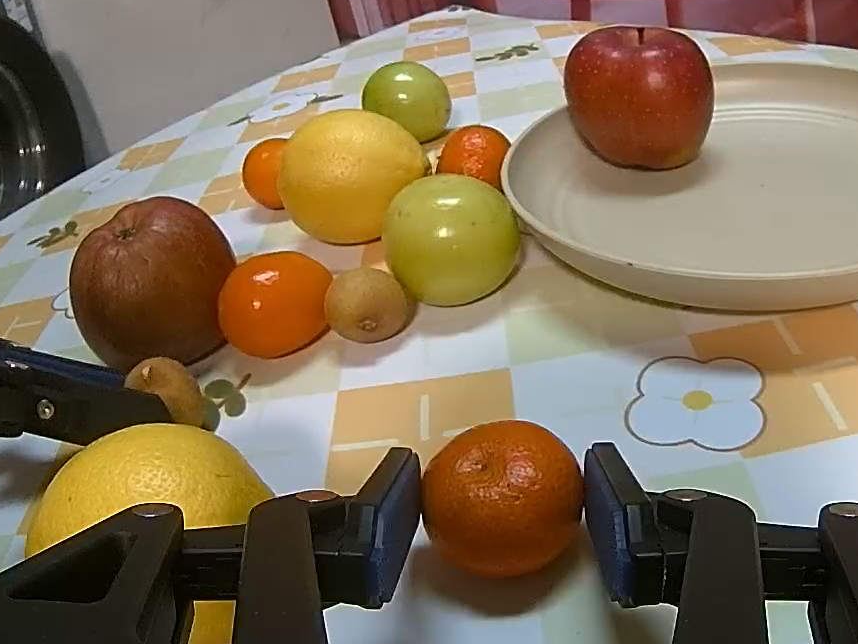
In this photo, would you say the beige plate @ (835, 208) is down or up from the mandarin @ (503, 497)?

up

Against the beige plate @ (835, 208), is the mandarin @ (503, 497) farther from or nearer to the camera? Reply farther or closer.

closer

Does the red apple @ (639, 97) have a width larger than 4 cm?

Yes.

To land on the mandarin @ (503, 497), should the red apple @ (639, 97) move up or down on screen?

down

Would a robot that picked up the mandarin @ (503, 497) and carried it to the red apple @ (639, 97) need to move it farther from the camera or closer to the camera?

farther

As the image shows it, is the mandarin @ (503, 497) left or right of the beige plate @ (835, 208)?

left

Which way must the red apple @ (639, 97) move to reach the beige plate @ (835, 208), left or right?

right

